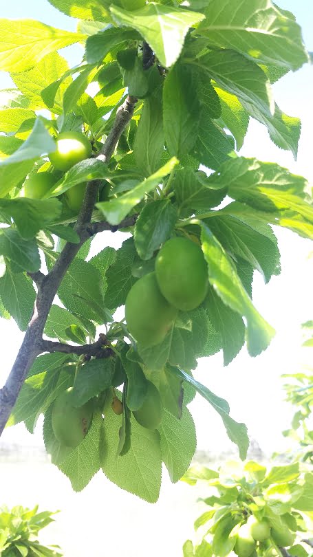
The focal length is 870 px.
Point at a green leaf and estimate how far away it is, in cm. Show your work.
Position in the image: (234, 292)
Opposite edges: (203, 225), (263, 348)
Size in pixels = √((263 − 203)² + (348 − 225)²) = 137 px
Real size ≈ 6.0 cm
Distance = focal length × real size ÷ size in pixels = 870 × 6.0 ÷ 137 = 38.1 cm
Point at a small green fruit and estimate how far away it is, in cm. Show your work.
Position in the image: (148, 311)
Opposite edges: (144, 276), (153, 345)
Size in pixels = √((153 − 144)² + (345 − 276)²) = 70 px
Real size ≈ 3.4 cm
Distance = focal length × real size ÷ size in pixels = 870 × 3.4 ÷ 70 = 42.3 cm
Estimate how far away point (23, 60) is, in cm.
50.5
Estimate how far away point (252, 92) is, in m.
0.461
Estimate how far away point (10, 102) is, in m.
0.555
